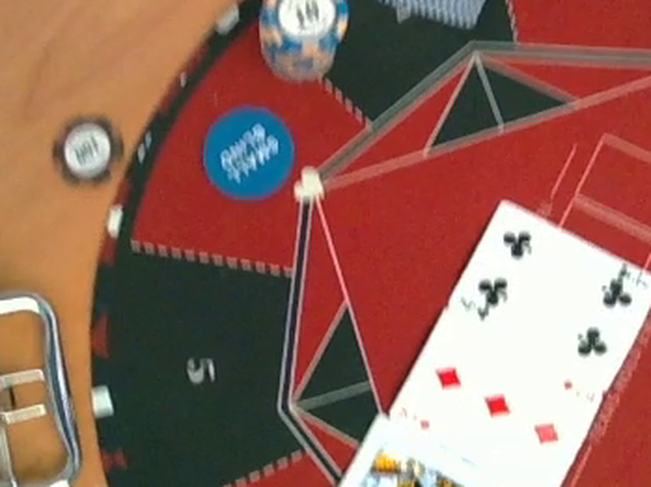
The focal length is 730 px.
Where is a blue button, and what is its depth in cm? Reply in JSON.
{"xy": [247, 146], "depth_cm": 38.7}
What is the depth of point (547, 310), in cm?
35.6
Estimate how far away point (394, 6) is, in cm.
39.6
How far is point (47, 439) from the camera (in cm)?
37.6
